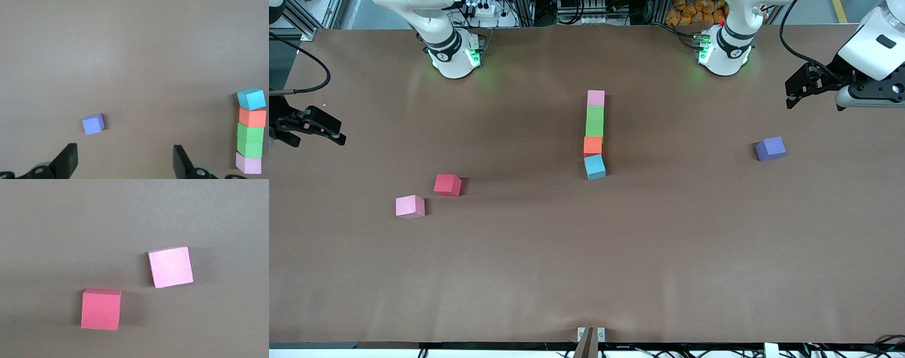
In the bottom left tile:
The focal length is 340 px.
The red block seen at (101, 309) lies at roughly 0.56 m from the camera.
In reality, the red block seen at (101, 309) is 0.06 m wide.
